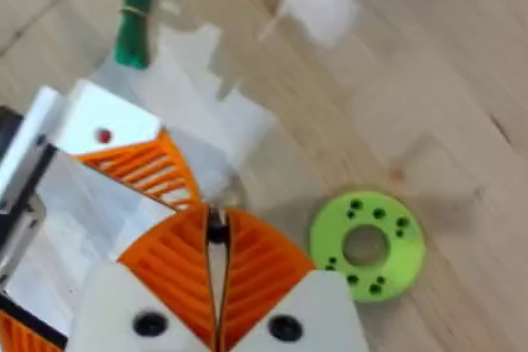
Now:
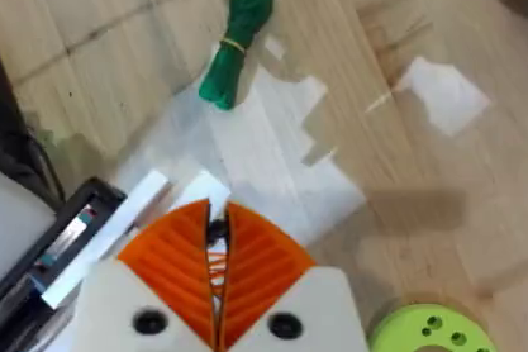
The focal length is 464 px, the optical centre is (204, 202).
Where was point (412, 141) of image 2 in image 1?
[303, 56]
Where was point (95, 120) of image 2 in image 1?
hidden
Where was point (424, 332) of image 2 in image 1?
[349, 215]
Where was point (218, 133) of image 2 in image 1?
[141, 91]
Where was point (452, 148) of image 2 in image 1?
[338, 54]
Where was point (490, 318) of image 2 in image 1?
[404, 191]
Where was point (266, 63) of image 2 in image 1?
[167, 21]
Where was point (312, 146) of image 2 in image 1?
[220, 82]
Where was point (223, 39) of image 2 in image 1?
[123, 8]
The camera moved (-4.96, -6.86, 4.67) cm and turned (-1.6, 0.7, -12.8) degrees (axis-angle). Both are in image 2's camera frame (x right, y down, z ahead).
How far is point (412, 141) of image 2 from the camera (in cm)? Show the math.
Match in image 1: (303, 56)
Lens distortion: small
Without the rotation = (303, 56) rotated by (1.6, -0.7, 12.8) degrees = (329, 67)
Parallax in x = 329 - 412 = -83 px
Pixels from centre = 329 - 204 = 125 px
Depth = (focal length * move right - pixels from centre * move ahead) / parallax = (464 * (-4.96) - 125 * 4.67) / (-83) = (-2301.44 - 583.75) / (-83) = -2885.19 / (-83) = 34.8 cm
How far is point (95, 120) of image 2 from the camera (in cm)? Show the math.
Match in image 1: hidden, so can't triangulate
Depth by eye ≈ 39.4 cm
